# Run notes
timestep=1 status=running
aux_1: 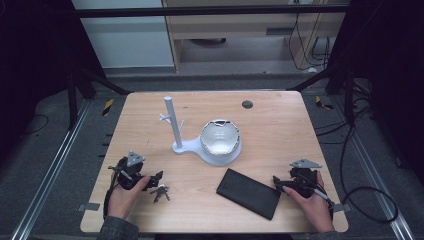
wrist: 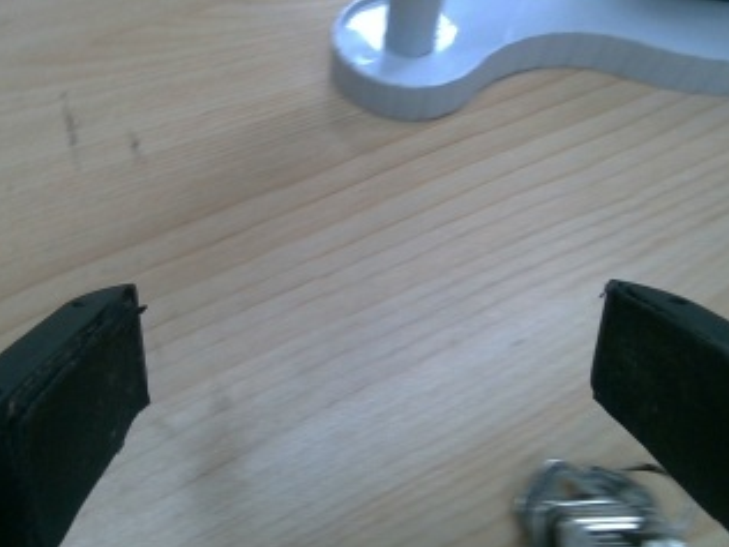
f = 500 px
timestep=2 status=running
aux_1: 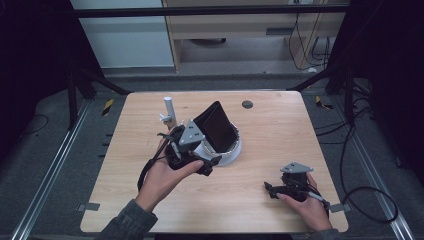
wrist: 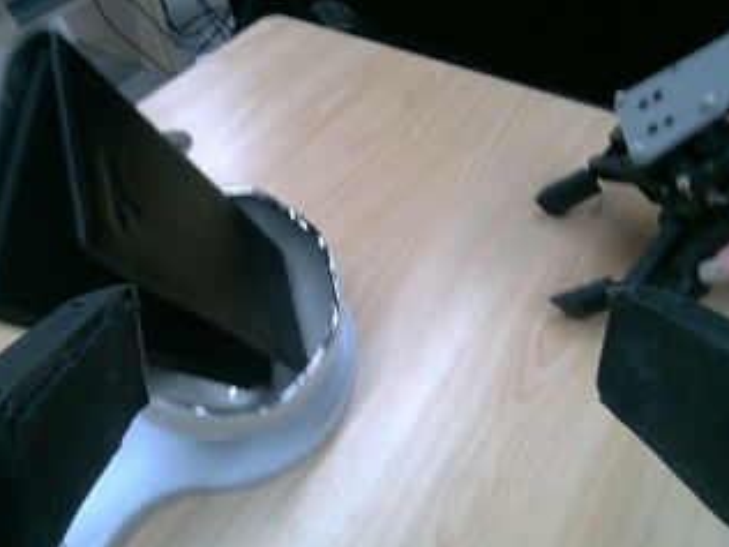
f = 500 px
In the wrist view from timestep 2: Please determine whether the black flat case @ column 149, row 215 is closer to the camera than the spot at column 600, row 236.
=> yes
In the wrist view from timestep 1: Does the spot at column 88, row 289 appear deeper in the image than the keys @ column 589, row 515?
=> yes
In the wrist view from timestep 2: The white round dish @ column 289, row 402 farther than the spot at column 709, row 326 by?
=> Taking the spot at column 709, row 326 as the reference, the white round dish @ column 289, row 402 is farther away by 16.4 cm.
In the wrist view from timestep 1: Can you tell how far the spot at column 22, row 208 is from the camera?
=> The distance between the lens and the spot at column 22, row 208 is 15.5 cm.
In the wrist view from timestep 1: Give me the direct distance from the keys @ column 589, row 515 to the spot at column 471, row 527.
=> From the keys @ column 589, row 515 to the spot at column 471, row 527 it is 2.7 cm.
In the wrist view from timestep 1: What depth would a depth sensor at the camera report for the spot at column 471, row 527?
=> The spot at column 471, row 527 sits 12.3 cm from the camera.
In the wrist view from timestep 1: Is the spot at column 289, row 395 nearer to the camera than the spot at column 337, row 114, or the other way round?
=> When the spot at column 337, row 114 and the spot at column 289, row 395 are compared by distance to the camera, the closer is the spot at column 289, row 395.
